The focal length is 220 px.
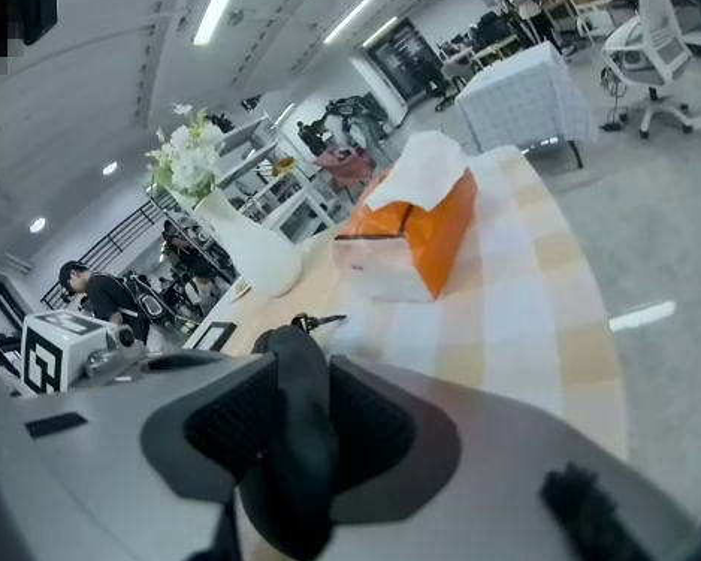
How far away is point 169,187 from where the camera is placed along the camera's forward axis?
237 mm

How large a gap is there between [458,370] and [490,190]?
0.18 metres

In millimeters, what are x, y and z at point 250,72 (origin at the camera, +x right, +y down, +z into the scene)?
(-1442, -3219, 2367)

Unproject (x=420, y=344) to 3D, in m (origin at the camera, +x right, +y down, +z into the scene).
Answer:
(0.049, 0.045, 0.158)

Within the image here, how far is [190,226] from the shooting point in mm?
2084

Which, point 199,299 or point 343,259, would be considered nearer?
point 343,259

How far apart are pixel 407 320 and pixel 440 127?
3.94 metres

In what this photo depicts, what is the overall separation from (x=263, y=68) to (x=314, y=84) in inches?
53.09

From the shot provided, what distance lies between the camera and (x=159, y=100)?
5.144ft

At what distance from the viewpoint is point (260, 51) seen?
6.878 feet

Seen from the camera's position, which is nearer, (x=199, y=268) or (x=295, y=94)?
(x=199, y=268)

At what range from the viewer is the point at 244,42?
176.3 cm

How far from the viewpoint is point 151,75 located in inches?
43.48

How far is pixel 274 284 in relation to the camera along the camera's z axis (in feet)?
1.15

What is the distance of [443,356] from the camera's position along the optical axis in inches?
5.57

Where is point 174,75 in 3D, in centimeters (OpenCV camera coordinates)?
(-193.7, -231.4, 141.4)

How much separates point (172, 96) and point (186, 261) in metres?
2.20

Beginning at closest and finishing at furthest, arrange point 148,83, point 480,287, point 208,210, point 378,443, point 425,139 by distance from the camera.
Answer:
point 378,443 < point 480,287 < point 425,139 < point 208,210 < point 148,83

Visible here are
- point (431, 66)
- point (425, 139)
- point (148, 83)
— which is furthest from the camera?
point (431, 66)

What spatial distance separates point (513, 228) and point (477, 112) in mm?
1450

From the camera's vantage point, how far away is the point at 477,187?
22.5 centimetres

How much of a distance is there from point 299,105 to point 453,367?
16.746 ft

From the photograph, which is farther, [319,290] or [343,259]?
[319,290]
